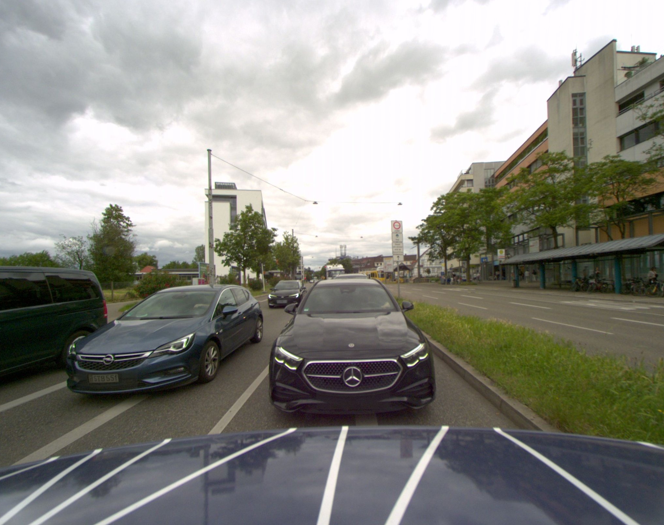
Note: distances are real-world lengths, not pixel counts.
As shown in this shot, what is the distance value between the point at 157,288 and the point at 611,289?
28.4 m

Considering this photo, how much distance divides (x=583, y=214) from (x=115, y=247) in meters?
60.2

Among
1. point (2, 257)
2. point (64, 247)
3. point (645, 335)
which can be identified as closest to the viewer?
point (645, 335)

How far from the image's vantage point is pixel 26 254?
39.9 metres

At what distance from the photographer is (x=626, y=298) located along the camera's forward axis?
1670cm

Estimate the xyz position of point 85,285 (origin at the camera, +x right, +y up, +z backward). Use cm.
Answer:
(-480, -47, -603)

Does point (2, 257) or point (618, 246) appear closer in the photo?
point (618, 246)

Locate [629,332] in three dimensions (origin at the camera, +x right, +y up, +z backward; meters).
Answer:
(8.67, -2.04, -8.07)

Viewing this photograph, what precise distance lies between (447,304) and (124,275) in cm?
5279

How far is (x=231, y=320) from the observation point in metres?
5.20

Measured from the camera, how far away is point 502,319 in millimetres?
10659

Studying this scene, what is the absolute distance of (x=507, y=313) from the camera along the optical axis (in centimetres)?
1243

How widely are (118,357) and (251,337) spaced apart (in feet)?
9.84

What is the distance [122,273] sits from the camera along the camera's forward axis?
49.2 metres

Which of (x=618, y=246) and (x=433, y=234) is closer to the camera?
(x=618, y=246)

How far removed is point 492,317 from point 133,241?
61876 mm

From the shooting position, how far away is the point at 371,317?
5129 millimetres

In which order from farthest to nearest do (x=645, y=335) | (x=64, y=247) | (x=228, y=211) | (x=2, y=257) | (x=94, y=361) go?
(x=228, y=211) → (x=64, y=247) → (x=2, y=257) → (x=645, y=335) → (x=94, y=361)

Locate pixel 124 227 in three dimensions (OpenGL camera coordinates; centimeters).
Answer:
(-3661, 597, -5487)

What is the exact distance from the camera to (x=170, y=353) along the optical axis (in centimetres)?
395

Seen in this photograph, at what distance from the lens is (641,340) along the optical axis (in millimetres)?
7180

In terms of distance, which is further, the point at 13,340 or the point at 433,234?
the point at 433,234

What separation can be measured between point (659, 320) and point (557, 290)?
1499 cm
